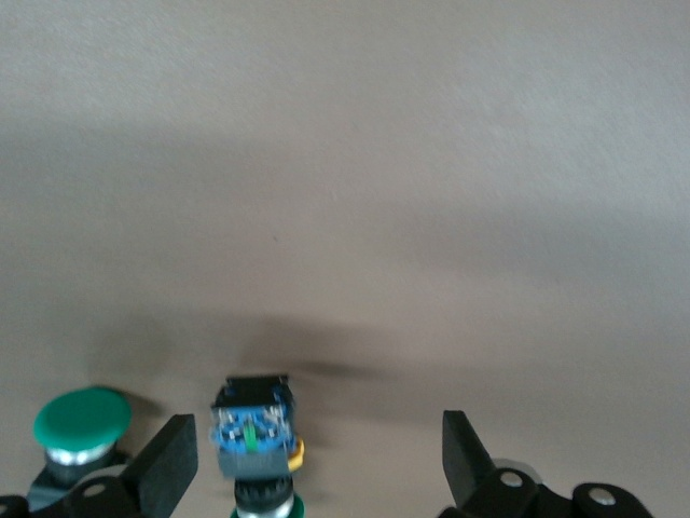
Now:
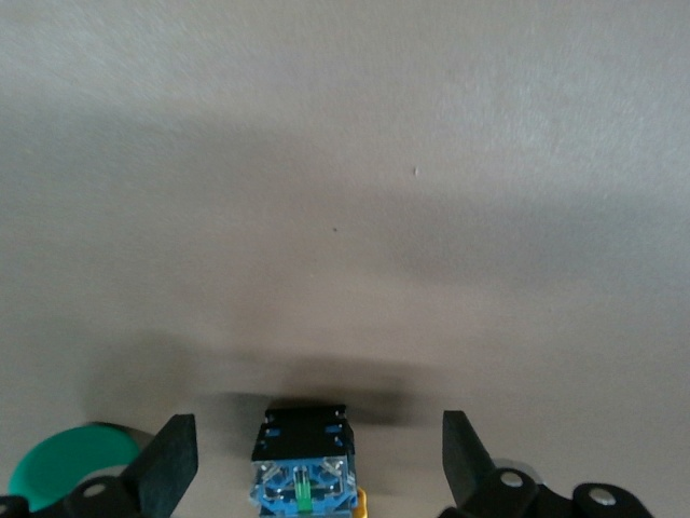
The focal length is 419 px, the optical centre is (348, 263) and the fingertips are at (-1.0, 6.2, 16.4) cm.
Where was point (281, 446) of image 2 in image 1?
[234, 400]
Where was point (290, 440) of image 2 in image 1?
[241, 397]
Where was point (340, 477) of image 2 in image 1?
[277, 423]
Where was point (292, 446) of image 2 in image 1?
[242, 400]
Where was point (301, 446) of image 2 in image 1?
[248, 400]
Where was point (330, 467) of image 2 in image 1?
[270, 415]
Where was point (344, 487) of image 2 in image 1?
[280, 431]
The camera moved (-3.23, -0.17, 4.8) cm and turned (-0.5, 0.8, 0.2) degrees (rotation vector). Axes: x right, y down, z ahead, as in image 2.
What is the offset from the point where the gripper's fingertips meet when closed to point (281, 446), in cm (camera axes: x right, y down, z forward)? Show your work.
Match in image 1: (234, 400)
Lens distortion: small
Without the rotation = (234, 400) rotated by (0.5, -0.8, -0.2) degrees = (228, 397)
Parallax in x = 228 - 281 = -53 px
Pixels from centre = 228 - 348 = -120 px
Depth = (focal length × move right - pixels from centre × move ahead) / parallax = (419 × (-3.23) - (-120) × 4.8) / (-53) = (-1353.37 - (-576)) / (-53) = -777.37 / (-53) = 14.7 cm
Right of the camera = (x - centre x) × depth / focal length = (281 - 348) × 14.7 / 419 = -2.4 cm
Down from the camera = (y - centre y) × depth / focal length = (446 - 263) × 14.7 / 419 = 6.4 cm
Offset = (right, down, depth) - fingertips = (-2.4, 6.4, 14.7) - (-1.0, 6.2, 16.4) = (-1.4, 0.2, -1.7) cm
Is that point where the fingertips would close? yes
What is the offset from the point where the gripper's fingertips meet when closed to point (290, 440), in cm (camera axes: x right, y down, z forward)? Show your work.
Match in image 1: (241, 397)
Lens distortion: small
Without the rotation = (241, 397) rotated by (0.5, -0.8, -0.2) degrees = (236, 394)
Parallax in x = 236 - 290 = -54 px
Pixels from centre = 236 - 348 = -112 px
Depth = (focal length × move right - pixels from centre × move ahead) / parallax = (419 × (-3.23) - (-112) × 4.8) / (-54) = (-1353.37 - (-537.6)) / (-54) = -815.77 / (-54) = 15.1 cm
Right of the camera = (x - centre x) × depth / focal length = (290 - 348) × 15.1 / 419 = -2.1 cm
Down from the camera = (y - centre y) × depth / focal length = (440 - 263) × 15.1 / 419 = 6.4 cm
Offset = (right, down, depth) - fingertips = (-2.1, 6.4, 15.1) - (-1.0, 6.2, 16.4) = (-1.1, 0.2, -1.3) cm
Is that point where the fingertips would close? yes
